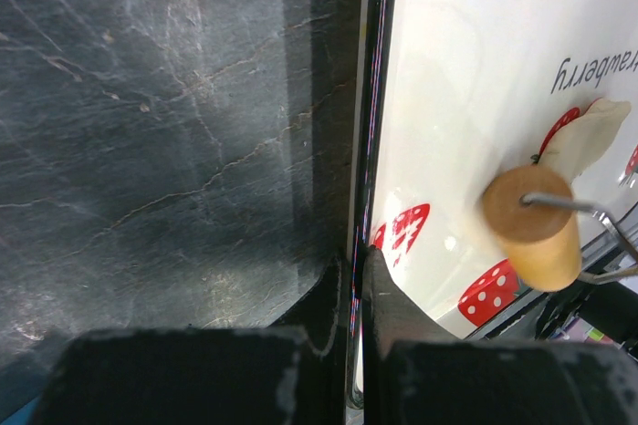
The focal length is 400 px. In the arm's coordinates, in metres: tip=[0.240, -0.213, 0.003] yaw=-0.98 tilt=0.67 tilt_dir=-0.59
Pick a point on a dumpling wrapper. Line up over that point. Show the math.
Dumpling wrapper: pixel (576, 147)
Where the gripper would land: (349, 250)
Error right in the image ≈ 0.147 m
Error up in the image ≈ 0.002 m
Image right, in the arm's axes = (cos(yaw), sin(yaw)) = (cos(-0.98), sin(-0.98)) = (0.557, -0.830)
Image up, in the arm's axes = (-sin(yaw), cos(yaw)) = (0.830, 0.557)
Move = error right × image right + error up × image up = 0.147 × (0.557, -0.830) + 0.002 × (0.830, 0.557) = (0.084, -0.121) m
Target = tip + move = (0.240, -0.213) + (0.084, -0.121) = (0.324, -0.334) m
Length of the move = √(0.084² + (-0.121)²) = 0.147 m
Lined up before moving (within 0.02 m)? 0.147 ≥ 0.02, so no
